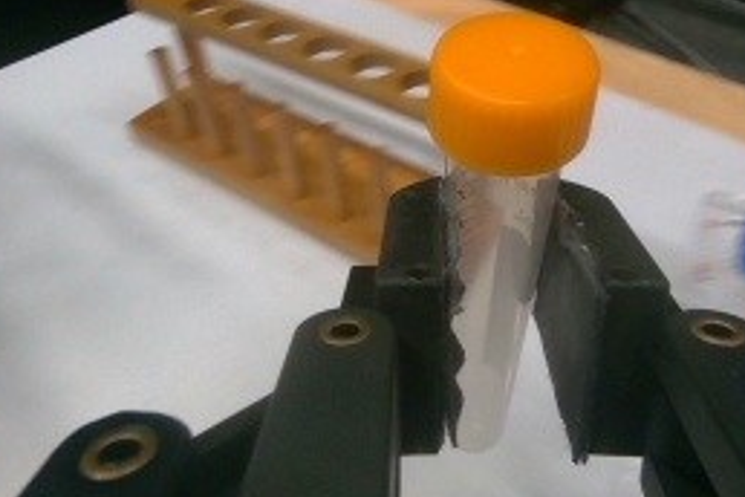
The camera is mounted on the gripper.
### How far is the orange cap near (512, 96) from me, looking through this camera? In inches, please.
2.4 in

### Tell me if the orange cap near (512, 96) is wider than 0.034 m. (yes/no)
no

